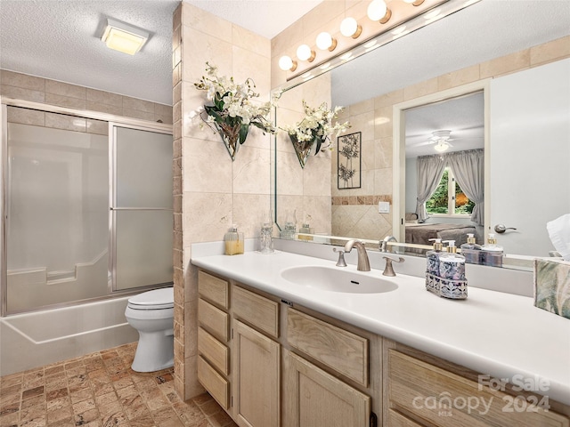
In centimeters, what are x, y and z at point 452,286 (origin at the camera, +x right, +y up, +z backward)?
(53, -23, -93)

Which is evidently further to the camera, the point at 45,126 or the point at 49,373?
the point at 45,126

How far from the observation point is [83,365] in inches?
86.0

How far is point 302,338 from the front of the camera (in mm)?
1031

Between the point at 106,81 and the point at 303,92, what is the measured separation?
2.09 m

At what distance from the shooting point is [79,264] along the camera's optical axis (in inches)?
104

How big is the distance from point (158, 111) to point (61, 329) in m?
2.35

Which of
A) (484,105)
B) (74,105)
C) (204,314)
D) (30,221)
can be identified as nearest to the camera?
(484,105)

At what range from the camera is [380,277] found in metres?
1.25

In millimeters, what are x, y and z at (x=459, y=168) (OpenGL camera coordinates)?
(676, 175, -1148)

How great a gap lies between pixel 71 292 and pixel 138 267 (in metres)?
0.55

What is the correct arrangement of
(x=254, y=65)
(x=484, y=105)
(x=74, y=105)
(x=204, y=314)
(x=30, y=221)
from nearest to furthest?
1. (x=484, y=105)
2. (x=204, y=314)
3. (x=254, y=65)
4. (x=30, y=221)
5. (x=74, y=105)

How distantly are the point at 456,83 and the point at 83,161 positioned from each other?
2931 mm

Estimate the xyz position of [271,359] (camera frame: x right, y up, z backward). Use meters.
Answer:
(-0.05, -0.58, -1.17)

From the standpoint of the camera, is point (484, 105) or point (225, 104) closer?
point (484, 105)

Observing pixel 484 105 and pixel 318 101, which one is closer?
pixel 484 105

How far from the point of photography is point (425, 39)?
133 centimetres

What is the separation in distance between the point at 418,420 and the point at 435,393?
95 millimetres

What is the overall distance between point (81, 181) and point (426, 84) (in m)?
2.82

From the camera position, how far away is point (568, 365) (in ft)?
1.82

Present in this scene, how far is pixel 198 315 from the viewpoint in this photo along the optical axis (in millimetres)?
1752

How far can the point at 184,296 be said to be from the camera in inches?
68.7

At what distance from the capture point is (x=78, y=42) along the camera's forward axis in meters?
2.16
